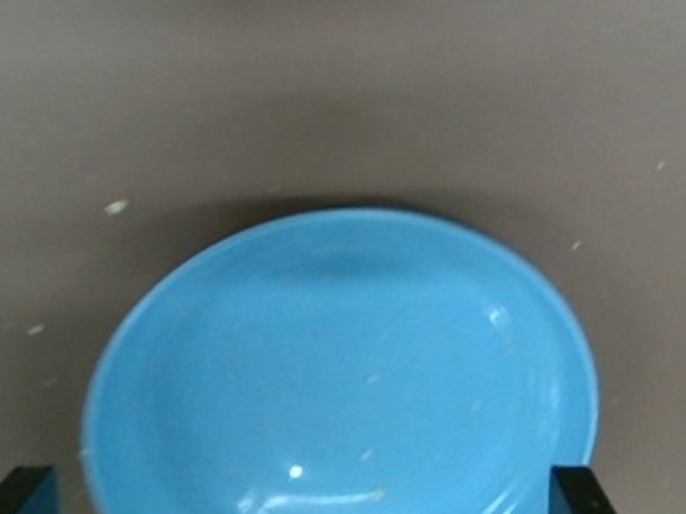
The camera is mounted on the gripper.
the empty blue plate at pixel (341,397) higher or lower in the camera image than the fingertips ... Higher.
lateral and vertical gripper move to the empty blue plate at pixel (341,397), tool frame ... 0.3cm to the right / 4.7cm down.
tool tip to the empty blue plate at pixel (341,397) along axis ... 17.4cm.
